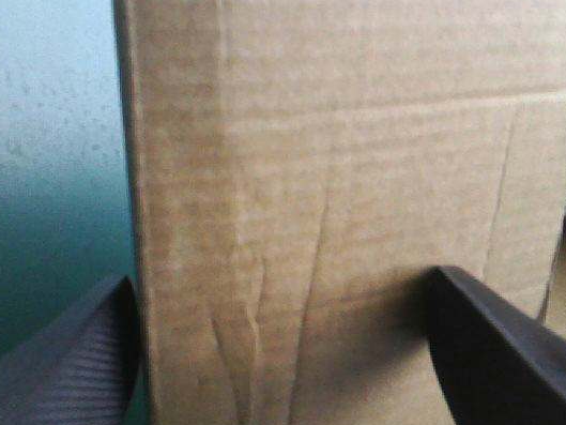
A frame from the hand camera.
### From the camera's point of view, which is nearer: the creased wall seen at (347, 101) or the point at (457, 233)?
The creased wall seen at (347, 101).

### Work out how far the creased wall seen at (347, 101) is from the point at (305, 8). In cm, please.
1.8cm.

### Check whether the distance from the camera to the point at (98, 251) is below 20cm. (Y/N)
N.

